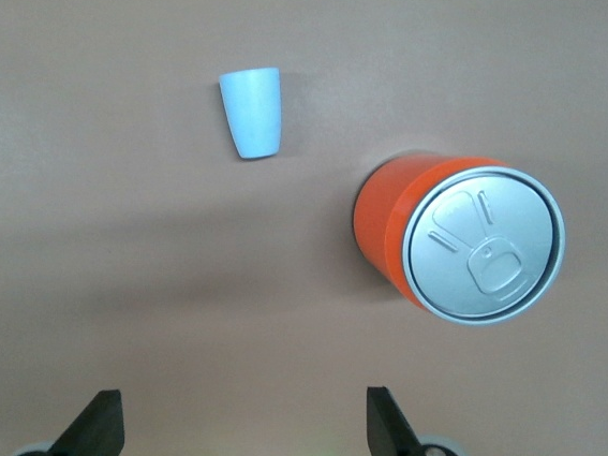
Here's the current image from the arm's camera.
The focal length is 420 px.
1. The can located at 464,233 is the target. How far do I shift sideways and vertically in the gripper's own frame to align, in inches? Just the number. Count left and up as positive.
[-8.0, 1.6]
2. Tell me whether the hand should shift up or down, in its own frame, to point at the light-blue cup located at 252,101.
up
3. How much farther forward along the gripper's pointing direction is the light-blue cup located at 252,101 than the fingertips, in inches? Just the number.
14.8
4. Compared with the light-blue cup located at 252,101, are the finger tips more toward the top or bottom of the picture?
bottom
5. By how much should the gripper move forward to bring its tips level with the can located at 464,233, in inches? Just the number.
9.8
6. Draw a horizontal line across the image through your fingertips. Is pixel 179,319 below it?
no
